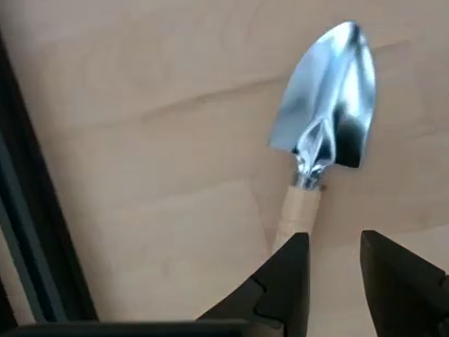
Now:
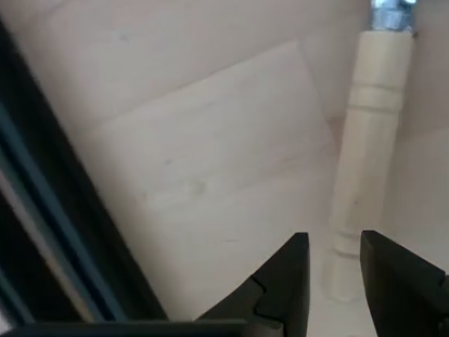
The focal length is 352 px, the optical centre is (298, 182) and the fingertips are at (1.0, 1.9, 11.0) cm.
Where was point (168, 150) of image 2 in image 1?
[144, 238]
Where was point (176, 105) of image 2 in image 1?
[155, 209]
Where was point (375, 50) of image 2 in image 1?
[296, 200]
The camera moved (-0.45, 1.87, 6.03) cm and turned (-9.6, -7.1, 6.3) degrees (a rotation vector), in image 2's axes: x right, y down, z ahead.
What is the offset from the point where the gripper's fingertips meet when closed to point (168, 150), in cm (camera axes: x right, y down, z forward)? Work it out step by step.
Match in image 1: (144, 238)
Lens distortion: small
With the camera's turn undone = (144, 238) rotated by (9.6, 7.1, -6.3) degrees = (199, 191)
Shift in y = 191 − 150 = 41 px
Pixels from centre = 191 − 182 = 9 px
Depth = (focal length × move down − pixels from centre × move ahead) ÷ shift = (352 × 1.87 − 9 × 6.03) ÷ 41 = (658.24 − 54.27) ÷ 41 = 603.97 ÷ 41 = 14.7 cm
Right of the camera = (x − centre x) × depth ÷ focal length = (168 − 298) × 14.7 ÷ 352 = -5.4 cm
Down from the camera = (y − centre y) × depth ÷ focal length = (150 − 182) × 14.7 ÷ 352 = -1.3 cm
Offset = (right, down, depth) − fingertips = (-5.4, -1.3, 14.7) − (1.0, 1.9, 11.0) = (-6.4, -3.2, 3.7) cm
Between the fingers? no
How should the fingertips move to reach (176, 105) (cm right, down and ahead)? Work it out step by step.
Match in image 1: (155, 209)
Lens distortion: small
With the camera's turn undone = (155, 209) rotated by (9.6, 7.1, -6.3) degrees = (204, 163)
Shift in y = 163 − 105 = 58 px
Pixels from centre = 163 − 182 = -19 px
Depth = (focal length × move down − pixels from centre × move ahead) ÷ shift = (352 × 1.87 − (-19) × 6.03) ÷ 58 = (658.24 − (-114.57)) ÷ 58 = 772.81 ÷ 58 = 13.3 cm
Right of the camera = (x − centre x) × depth ÷ focal length = (176 − 298) × 13.3 ÷ 352 = -4.6 cm
Down from the camera = (y − centre y) × depth ÷ focal length = (105 − 182) × 13.3 ÷ 352 = -2.9 cm
Offset = (right, down, depth) − fingertips = (-4.6, -2.9, 13.3) − (1.0, 1.9, 11.0) = (-5.6, -4.8, 2.3) cm
Between the fingers? no
